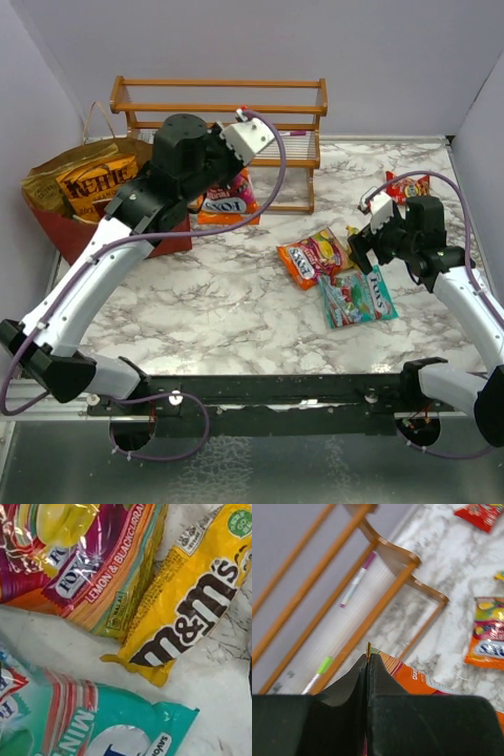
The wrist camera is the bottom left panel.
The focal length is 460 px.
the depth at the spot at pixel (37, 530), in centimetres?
24.2 centimetres
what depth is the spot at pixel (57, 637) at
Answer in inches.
10.9 inches
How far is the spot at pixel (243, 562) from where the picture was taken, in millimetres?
248 millimetres
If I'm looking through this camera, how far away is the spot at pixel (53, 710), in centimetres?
23.0 centimetres
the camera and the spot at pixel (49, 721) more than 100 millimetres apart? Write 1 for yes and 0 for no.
1
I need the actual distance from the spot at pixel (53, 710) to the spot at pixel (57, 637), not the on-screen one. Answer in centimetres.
5.9 centimetres
